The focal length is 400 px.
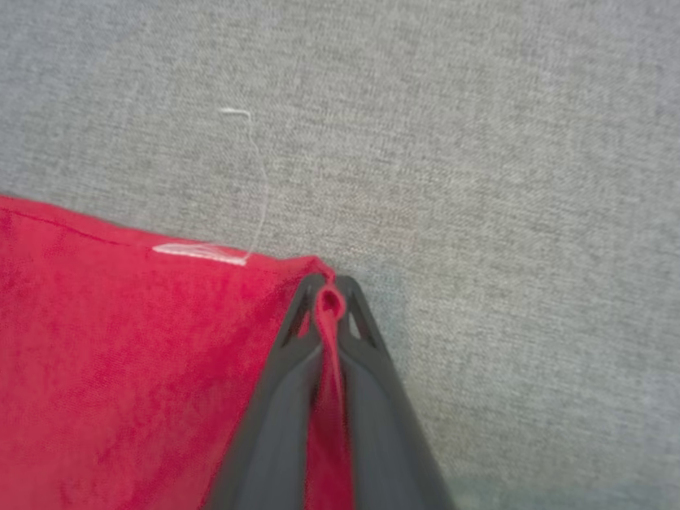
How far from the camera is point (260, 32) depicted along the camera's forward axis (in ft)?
0.396

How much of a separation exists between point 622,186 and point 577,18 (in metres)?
0.053

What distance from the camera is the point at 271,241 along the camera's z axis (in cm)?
11.4

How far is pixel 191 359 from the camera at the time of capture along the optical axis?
107 mm

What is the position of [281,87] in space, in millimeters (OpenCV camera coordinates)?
(-18, -51, 118)

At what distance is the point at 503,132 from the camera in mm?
116

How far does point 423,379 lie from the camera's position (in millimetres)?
111

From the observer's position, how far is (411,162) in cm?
11.6

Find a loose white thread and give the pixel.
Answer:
(263, 211)

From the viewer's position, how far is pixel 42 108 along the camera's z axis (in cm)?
11.9

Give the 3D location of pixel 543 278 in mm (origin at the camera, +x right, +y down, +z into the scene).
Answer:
(55, 6, 113)

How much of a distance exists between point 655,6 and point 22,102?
0.659 feet

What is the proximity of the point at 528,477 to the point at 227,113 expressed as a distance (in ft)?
0.434

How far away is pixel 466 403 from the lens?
0.110 meters

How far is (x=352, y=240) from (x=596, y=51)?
0.091 metres
